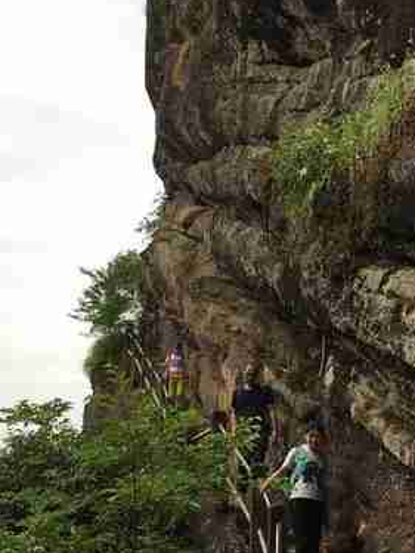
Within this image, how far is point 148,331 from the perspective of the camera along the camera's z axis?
23143 millimetres

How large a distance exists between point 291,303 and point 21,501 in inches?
235

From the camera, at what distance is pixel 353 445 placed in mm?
8337

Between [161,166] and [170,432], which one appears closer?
[170,432]

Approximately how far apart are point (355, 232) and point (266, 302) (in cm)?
508

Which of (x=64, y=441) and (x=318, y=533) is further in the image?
(x=318, y=533)

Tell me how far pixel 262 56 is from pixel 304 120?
125 inches

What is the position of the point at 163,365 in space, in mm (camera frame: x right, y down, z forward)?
(-1059, 2179, 20004)

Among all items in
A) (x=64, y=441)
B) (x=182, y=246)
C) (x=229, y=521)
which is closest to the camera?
(x=64, y=441)

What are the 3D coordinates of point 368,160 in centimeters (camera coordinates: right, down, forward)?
(144, -103, 739)

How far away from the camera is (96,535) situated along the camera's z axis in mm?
4715

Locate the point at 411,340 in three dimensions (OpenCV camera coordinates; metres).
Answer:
(1.65, 0.52, 6.55)

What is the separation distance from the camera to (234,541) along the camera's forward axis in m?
10.5

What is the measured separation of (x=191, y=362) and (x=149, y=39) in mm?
10659

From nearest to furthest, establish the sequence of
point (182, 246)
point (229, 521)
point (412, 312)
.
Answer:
point (412, 312)
point (229, 521)
point (182, 246)

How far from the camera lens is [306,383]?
1045 centimetres

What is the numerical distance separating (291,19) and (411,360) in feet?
25.2

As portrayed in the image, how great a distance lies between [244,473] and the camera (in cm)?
1014

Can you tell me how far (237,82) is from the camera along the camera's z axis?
15.4 metres

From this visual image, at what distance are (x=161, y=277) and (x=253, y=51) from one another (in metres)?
6.77

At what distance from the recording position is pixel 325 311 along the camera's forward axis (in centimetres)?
875

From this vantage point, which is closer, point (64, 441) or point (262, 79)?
point (64, 441)

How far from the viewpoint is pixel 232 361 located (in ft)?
45.8
